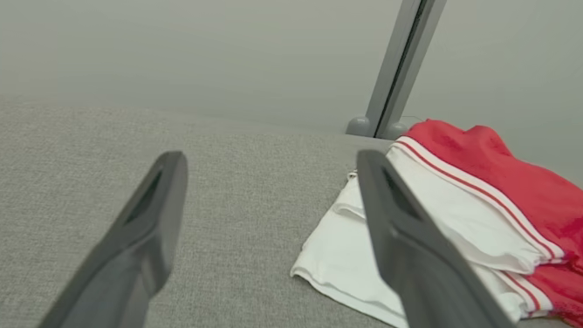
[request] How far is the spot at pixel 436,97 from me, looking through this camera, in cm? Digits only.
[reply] 76.2
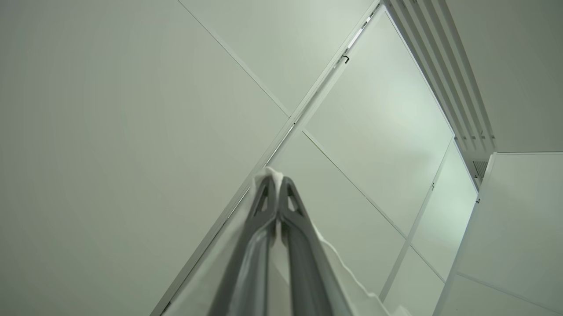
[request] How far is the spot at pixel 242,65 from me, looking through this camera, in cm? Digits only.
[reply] 72.3
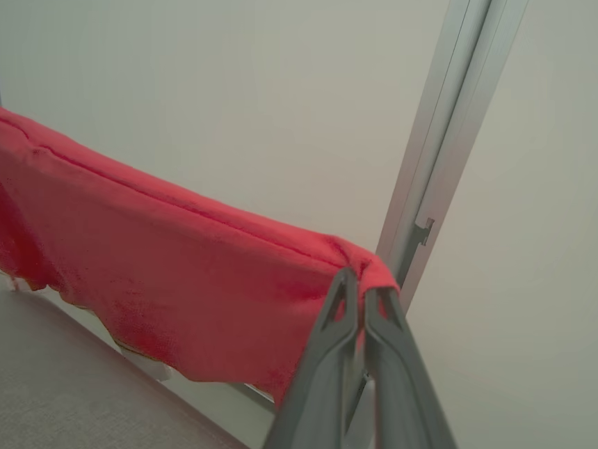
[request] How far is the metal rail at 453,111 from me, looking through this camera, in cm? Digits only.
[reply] 34.4
